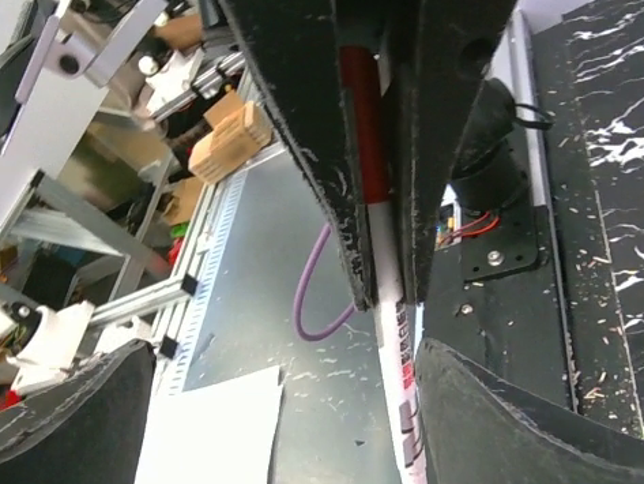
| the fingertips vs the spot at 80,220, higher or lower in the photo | Lower. |
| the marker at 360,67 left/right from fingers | Right by 0.02 meters. |
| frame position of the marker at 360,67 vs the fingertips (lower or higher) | Higher. |
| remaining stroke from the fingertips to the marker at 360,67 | 0.05 meters. |
